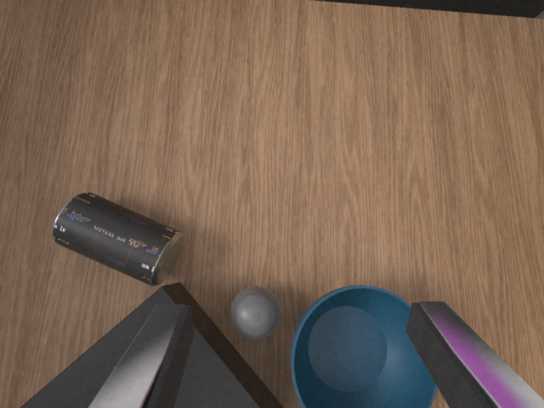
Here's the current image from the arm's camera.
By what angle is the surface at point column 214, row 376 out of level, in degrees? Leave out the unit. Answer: 0
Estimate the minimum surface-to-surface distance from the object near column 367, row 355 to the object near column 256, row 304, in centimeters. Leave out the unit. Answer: 2
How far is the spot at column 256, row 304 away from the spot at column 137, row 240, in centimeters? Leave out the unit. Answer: 14
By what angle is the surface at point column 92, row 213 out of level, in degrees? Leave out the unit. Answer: 24
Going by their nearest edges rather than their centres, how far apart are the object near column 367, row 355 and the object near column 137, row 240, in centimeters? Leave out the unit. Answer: 15
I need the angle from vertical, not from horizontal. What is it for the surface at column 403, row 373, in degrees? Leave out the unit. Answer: 32
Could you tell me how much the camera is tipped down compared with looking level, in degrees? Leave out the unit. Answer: 78
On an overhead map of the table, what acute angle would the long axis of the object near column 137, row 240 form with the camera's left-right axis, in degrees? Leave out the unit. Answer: 23
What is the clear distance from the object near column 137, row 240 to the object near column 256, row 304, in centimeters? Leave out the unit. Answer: 8
